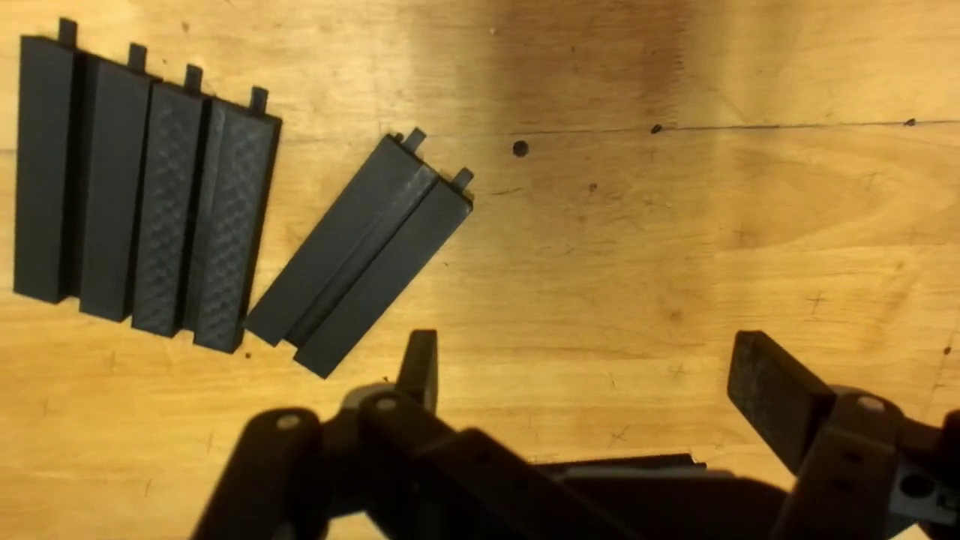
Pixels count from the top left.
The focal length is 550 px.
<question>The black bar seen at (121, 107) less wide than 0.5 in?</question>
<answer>no</answer>
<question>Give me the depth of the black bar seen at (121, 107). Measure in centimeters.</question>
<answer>29.4 cm, roughly.</answer>
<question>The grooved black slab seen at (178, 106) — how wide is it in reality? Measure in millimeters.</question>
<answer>27 mm wide.</answer>
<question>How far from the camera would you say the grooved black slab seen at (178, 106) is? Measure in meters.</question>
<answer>About 0.294 m from the camera.</answer>
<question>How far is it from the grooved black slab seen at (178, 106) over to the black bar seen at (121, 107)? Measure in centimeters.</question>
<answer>Approximately 3.0 cm.</answer>
